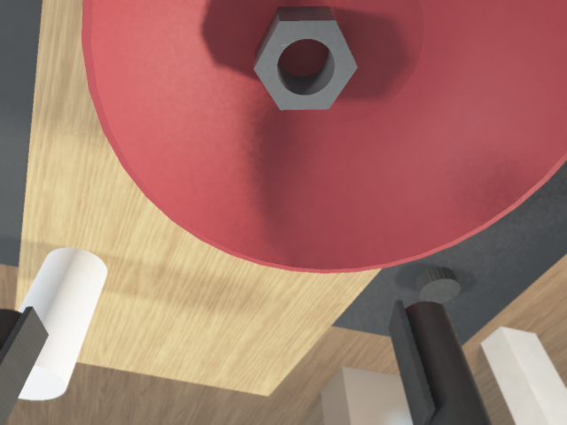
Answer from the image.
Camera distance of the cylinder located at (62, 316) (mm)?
approx. 244 mm
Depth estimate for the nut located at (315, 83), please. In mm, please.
approx. 195 mm
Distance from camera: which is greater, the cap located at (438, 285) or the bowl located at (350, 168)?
the cap
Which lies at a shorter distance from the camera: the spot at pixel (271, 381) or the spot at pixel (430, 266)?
the spot at pixel (430, 266)
